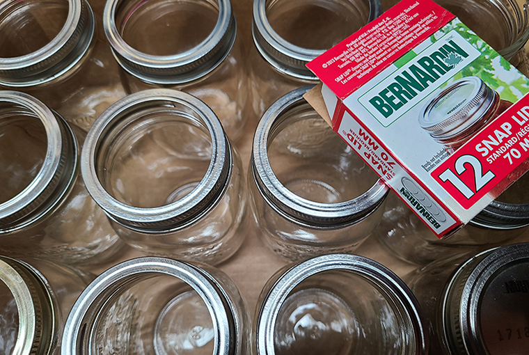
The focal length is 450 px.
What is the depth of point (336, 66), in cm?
20.5
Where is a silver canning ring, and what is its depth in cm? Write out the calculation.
Location: (177, 207)
Opposite edges: (88, 133), (224, 191)
Size in the image = √((224 - 88)² + (191 - 133)²) = 148 px
True size ≈ 7.3 cm
Depth = focal length × true size / size in the image = 450 × 7.3 / 148 = 22.2 cm
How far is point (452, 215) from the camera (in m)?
0.18
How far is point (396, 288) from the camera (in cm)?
20.9
